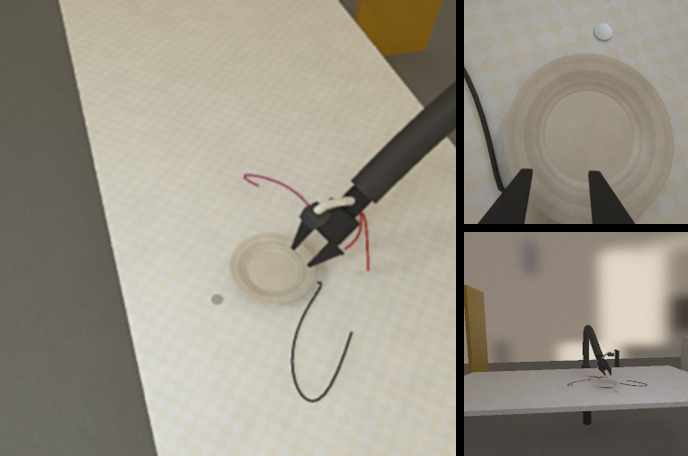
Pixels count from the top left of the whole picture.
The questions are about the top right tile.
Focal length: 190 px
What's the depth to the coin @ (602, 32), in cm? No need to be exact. 22 cm, roughly.
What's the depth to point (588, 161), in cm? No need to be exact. 19 cm, roughly.
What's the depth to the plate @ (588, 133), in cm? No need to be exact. 19 cm, roughly.
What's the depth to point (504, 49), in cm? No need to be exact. 20 cm, roughly.
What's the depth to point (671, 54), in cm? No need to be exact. 24 cm, roughly.
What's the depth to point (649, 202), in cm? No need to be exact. 17 cm, roughly.
